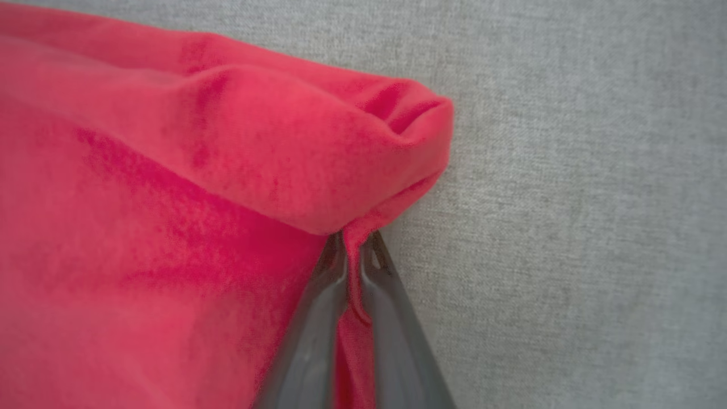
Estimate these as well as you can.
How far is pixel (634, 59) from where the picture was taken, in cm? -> 9 centimetres
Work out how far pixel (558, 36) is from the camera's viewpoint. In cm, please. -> 9 centimetres
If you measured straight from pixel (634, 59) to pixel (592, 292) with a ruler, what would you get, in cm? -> 8 centimetres
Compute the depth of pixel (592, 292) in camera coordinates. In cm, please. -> 9 centimetres
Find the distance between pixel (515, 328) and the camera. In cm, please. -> 10 centimetres
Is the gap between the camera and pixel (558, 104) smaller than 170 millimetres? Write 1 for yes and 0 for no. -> 1
